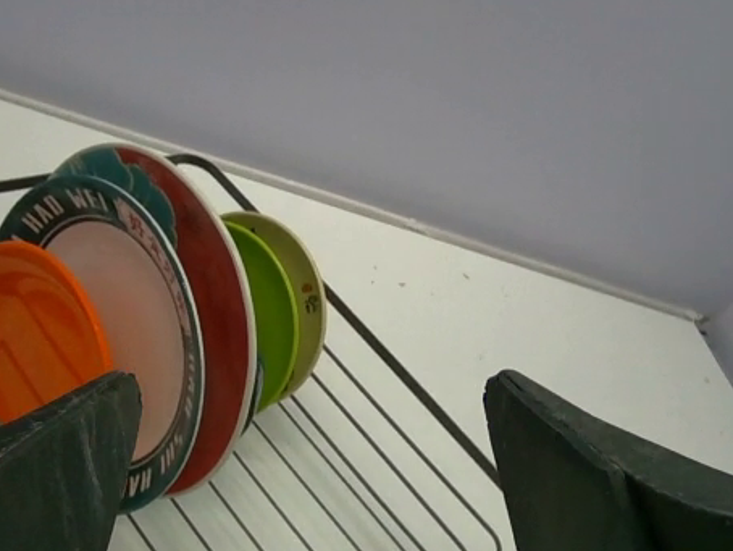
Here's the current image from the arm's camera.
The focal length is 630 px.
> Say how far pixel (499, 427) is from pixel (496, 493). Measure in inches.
A string stretched from pixel (499, 427) to pixel (496, 493) would measure 18.2 in.
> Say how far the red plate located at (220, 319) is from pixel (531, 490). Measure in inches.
A string stretched from the red plate located at (220, 319) to pixel (531, 490) would measure 9.0 in.
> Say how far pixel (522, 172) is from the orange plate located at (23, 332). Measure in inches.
A string stretched from pixel (522, 172) to the orange plate located at (23, 332) would measure 24.5 in.
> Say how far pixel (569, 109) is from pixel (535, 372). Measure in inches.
A string stretched from pixel (569, 109) to pixel (535, 372) would measure 12.1 in.
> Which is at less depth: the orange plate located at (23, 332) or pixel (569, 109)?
Of the two, the orange plate located at (23, 332) and pixel (569, 109), the one nearest the camera is the orange plate located at (23, 332).
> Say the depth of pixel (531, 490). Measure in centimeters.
From the lens, pixel (531, 490) is about 11.4 cm away.
